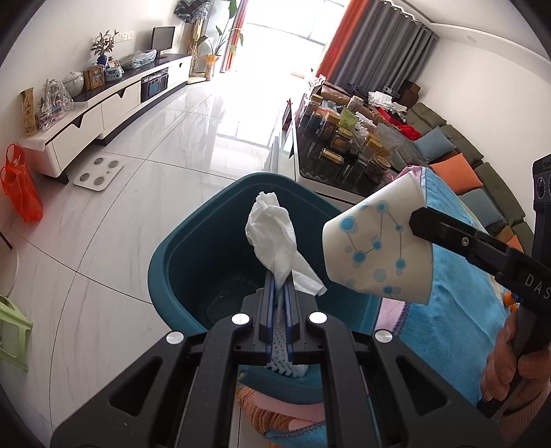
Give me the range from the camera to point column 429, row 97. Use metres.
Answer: 2.195 m
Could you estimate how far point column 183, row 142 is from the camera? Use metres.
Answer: 1.296 m
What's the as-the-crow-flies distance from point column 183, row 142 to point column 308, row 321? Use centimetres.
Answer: 151.5 cm
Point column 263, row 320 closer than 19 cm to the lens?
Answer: Yes
